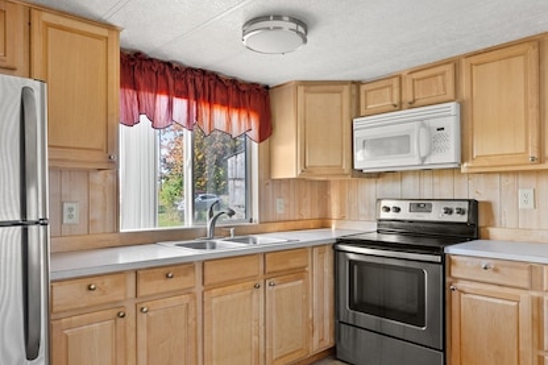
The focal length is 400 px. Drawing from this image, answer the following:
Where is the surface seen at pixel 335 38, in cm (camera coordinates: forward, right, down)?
(238, 35, -83)

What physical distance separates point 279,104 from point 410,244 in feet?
4.99

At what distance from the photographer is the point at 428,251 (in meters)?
2.44

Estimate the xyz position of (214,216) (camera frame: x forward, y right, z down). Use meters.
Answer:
(2.74, -0.41, 0.24)

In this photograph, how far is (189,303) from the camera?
6.81ft

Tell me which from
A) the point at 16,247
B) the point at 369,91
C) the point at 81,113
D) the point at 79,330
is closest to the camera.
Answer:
the point at 16,247

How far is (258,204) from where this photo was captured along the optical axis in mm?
3278

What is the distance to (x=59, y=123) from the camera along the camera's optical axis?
194cm

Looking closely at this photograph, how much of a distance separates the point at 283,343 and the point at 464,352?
3.47 ft

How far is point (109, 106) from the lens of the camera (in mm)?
2116

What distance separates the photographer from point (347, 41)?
7.96 feet

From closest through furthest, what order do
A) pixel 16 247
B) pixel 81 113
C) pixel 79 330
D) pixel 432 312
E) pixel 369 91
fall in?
pixel 16 247 → pixel 79 330 → pixel 81 113 → pixel 432 312 → pixel 369 91

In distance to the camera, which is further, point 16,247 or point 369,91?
point 369,91

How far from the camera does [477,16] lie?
2148mm

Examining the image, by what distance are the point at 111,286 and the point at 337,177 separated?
1974mm

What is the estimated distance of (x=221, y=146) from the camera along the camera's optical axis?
10.3 feet

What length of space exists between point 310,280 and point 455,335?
0.92 metres

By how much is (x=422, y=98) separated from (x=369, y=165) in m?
0.59

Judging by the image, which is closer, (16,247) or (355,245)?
(16,247)

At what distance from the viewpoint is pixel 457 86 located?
8.96ft

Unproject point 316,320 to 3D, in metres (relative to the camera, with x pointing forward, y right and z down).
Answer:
(2.80, 0.29, 0.97)

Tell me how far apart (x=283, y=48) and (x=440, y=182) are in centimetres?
161

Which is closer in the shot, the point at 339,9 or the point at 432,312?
the point at 339,9
